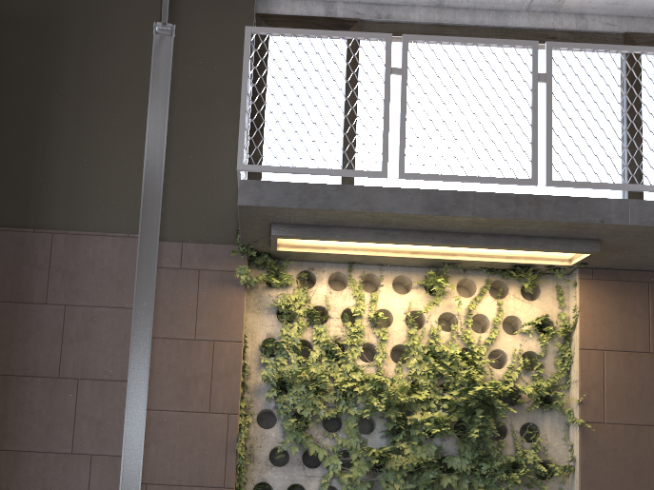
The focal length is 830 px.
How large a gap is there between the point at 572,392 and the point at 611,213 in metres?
1.32

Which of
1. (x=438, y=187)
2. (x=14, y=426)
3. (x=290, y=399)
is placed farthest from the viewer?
(x=438, y=187)

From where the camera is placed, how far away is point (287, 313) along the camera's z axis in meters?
5.95

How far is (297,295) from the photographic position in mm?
5927

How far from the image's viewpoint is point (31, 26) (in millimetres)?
6226

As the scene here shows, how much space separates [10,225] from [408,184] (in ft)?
9.32

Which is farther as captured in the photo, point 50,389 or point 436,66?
point 436,66

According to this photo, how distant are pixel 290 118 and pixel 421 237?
1.60 meters

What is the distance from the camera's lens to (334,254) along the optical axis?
5.89m

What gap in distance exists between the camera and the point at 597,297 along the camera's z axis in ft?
19.5

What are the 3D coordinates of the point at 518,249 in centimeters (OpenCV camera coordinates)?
(120, 4, 546)

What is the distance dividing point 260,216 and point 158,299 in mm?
1047

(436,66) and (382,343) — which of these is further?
(436,66)

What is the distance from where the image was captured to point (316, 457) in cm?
579

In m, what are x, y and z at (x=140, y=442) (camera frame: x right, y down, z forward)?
(-0.54, 0.56, 2.33)

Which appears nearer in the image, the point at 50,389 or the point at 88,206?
the point at 50,389

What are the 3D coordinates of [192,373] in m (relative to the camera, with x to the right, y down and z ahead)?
(-0.91, 0.86, 5.59)

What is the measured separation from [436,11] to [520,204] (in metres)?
2.17

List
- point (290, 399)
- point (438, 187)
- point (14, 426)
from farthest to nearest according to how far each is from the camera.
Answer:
point (438, 187) → point (290, 399) → point (14, 426)

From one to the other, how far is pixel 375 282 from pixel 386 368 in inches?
26.8

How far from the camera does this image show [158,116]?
265 centimetres

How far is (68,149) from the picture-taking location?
19.5 ft

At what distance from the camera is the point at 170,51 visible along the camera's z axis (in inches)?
107
